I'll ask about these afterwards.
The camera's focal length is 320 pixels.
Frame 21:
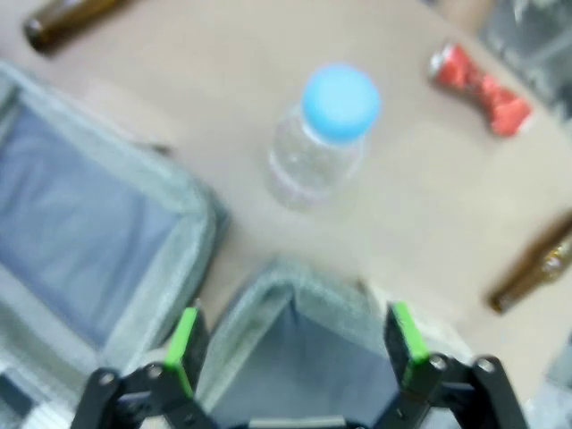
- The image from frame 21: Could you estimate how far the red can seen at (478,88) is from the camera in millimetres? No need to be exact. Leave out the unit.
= 264
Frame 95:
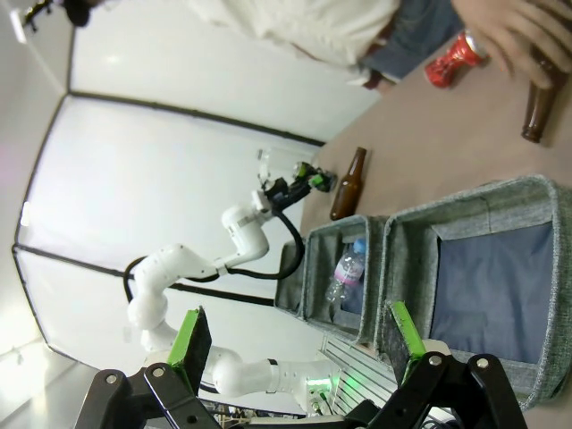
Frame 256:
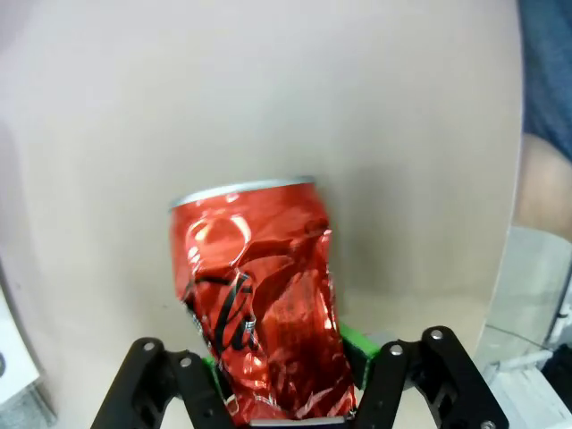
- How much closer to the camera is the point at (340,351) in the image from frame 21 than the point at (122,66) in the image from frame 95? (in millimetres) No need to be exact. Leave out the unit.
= 1097
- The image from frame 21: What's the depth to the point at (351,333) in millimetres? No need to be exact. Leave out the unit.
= 273
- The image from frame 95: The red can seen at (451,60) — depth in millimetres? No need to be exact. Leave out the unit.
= 425
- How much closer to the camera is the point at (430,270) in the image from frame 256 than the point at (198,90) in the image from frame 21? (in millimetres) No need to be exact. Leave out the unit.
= 132
